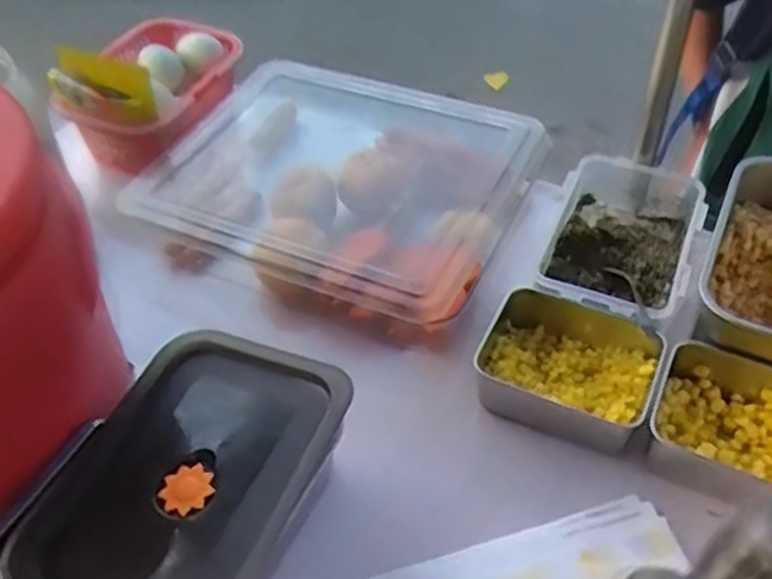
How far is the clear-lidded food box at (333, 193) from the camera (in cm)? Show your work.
Endpoints: (133, 179), (480, 276)
Physical span ≈ 35.5 cm
Apparent span = √((480 - 133)² + (276 - 179)²) = 360 px
Focal length ≈ 800 px
Depth = focal length × physical span / apparent span = 800 × 35.5 / 360 = 78.9 cm
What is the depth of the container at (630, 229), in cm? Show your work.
Endpoints: (647, 166), (603, 309)
Physical span ≈ 14.0 cm
Apparent span = √((647 - 603)² + (309 - 166)²) = 150 px
Depth = focal length × physical span / apparent span = 800 × 14.0 / 150 = 74.7 cm
